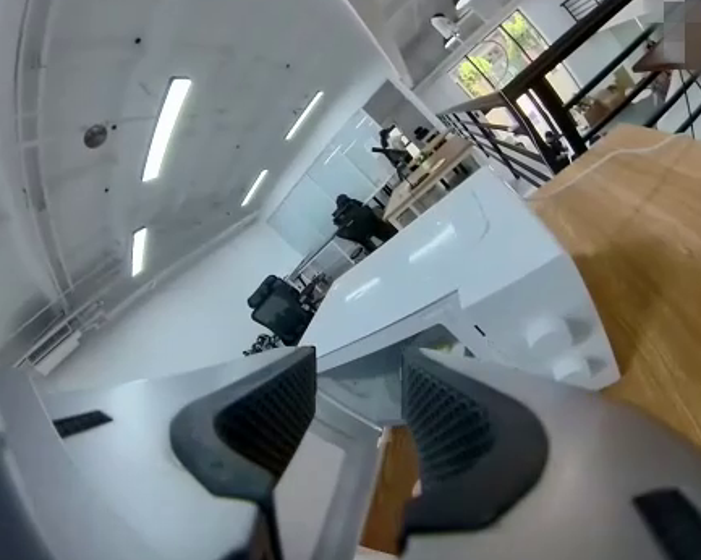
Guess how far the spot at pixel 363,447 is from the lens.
About 443 mm from the camera.
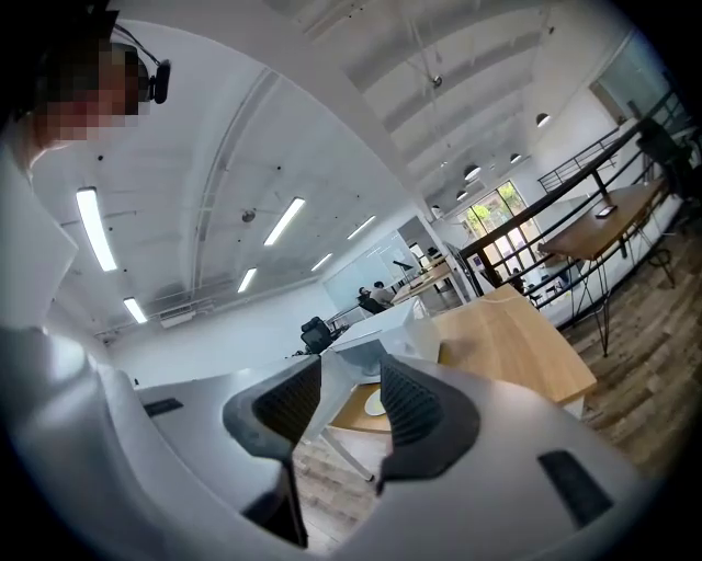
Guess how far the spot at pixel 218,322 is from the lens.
About 4222 mm from the camera.
